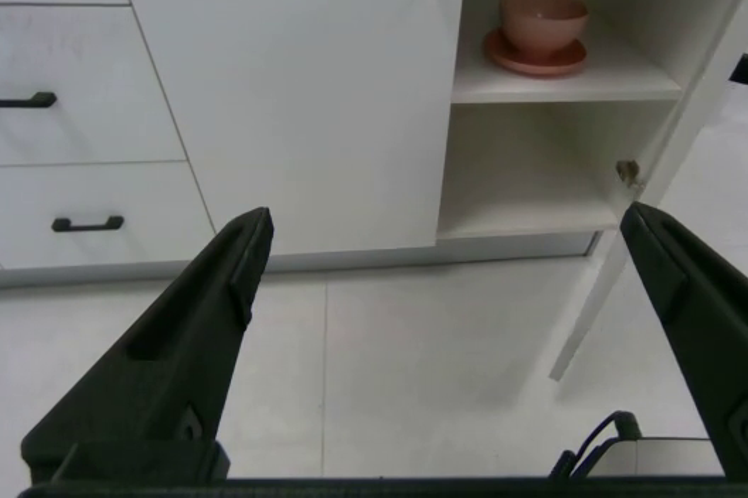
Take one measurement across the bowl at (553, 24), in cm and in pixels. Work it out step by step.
Physical size ≈ 12.6 cm
Endpoints: (502, 24), (584, 24)
Size in pixels = 584 − 502 = 82 px
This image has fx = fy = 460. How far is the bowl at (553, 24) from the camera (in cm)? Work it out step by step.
Distance from the camera = focal length × physical size ÷ size in pixels = 460 × 12.6 ÷ 82 = 70.7 cm
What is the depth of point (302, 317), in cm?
85.6
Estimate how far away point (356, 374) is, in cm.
78.9
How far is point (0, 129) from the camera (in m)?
0.60
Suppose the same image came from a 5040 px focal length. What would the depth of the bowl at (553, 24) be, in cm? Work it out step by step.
Distance from the camera = focal length × physical size ÷ size in pixels = 5040 × 12.6 ÷ 82 = 774.4 cm
